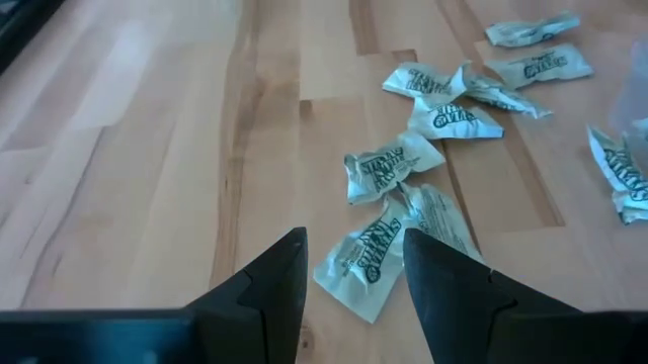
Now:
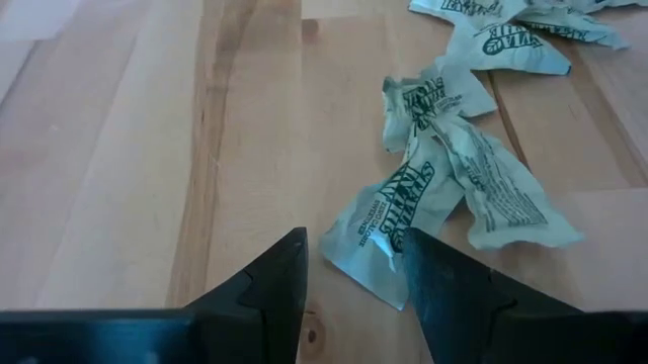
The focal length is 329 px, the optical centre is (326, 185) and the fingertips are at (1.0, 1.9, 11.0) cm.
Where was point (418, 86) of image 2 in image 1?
[378, 156]
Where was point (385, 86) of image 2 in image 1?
[345, 160]
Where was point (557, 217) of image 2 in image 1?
[477, 256]
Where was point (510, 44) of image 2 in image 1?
[452, 120]
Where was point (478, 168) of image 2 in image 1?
[426, 217]
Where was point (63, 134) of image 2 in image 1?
[125, 202]
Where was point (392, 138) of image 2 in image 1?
[355, 196]
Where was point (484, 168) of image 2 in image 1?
[432, 217]
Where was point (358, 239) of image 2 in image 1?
[342, 271]
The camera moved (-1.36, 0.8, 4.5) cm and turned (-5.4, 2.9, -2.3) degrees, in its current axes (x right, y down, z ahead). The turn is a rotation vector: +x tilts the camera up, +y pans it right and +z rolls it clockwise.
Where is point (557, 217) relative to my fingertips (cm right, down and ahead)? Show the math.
Match in image 1: (477, 256)
Lens distortion: small
Without the rotation = (477, 256) rotated by (5.4, -2.9, 2.3) degrees = (453, 228)
Disparity in x = 453 − 557 = -104 px
Pixels from centre = 453 − 326 = 127 px
Depth = (focal length × move right − pixels from centre × move ahead) ÷ disparity = (329 × (-1.36) − 127 × 4.5) ÷ (-104) = (-447.44 − 571.5) ÷ (-104) = -1018.94 ÷ (-104) = 9.8 cm
Right of the camera = (x − centre x) × depth ÷ focal length = (557 − 326) × 9.8 ÷ 329 = 6.9 cm
Down from the camera = (y − centre y) × depth ÷ focal length = (217 − 185) × 9.8 ÷ 329 = 1.0 cm
Offset = (right, down, depth) − fingertips = (6.9, 1.0, 9.8) − (1.0, 1.9, 11.0) = (5.9, -0.9, -1.2) cm
Between the fingers? no
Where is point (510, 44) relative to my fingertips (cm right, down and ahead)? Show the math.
Match in image 1: (452, 120)
Lens distortion: small
Without the rotation = (452, 120) rotated by (5.4, -2.9, 2.3) degrees = (439, 93)
Disparity in x = 439 − 510 = -71 px
Pixels from centre = 439 − 326 = 113 px
Depth = (focal length × move right − pixels from centre × move ahead) ÷ disparity = (329 × (-1.36) − 113 × 4.5) ÷ (-71) = (-447.44 − 508.5) ÷ (-71) = -955.94 ÷ (-71) = 13.5 cm
Right of the camera = (x − centre x) × depth ÷ focal length = (510 − 326) × 13.5 ÷ 329 = 7.6 cm
Down from the camera = (y − centre y) × depth ÷ focal length = (44 − 185) × 13.5 ÷ 329 = -5.8 cm
Offset = (right, down, depth) − fingertips = (7.6, -5.8, 13.5) − (1.0, 1.9, 11.0) = (6.6, -7.7, 2.5) cm
Between the fingers? no
